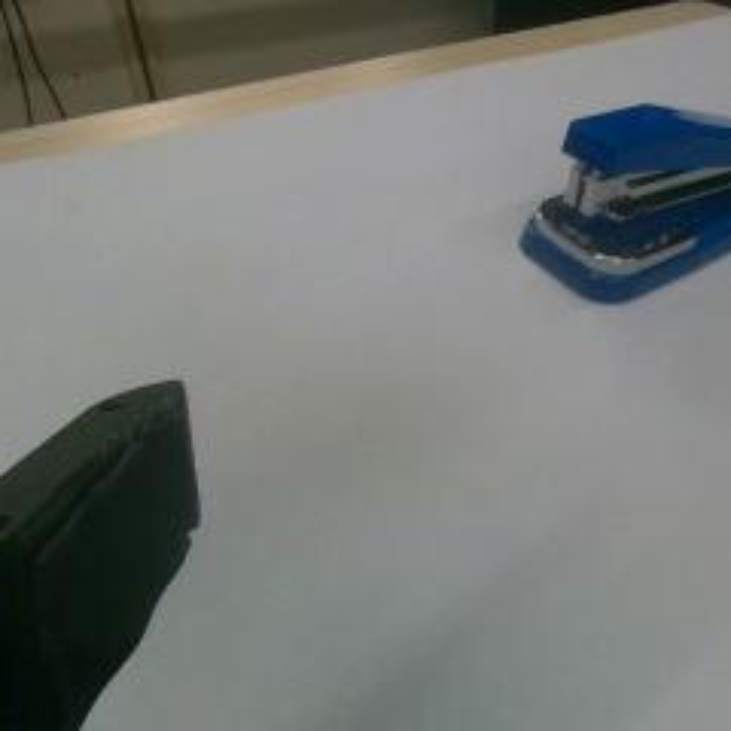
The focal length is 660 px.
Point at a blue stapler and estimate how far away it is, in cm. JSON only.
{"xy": [680, 190], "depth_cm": 26.3}
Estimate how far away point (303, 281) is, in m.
0.256
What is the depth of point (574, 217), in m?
0.260
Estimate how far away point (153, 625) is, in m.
0.155
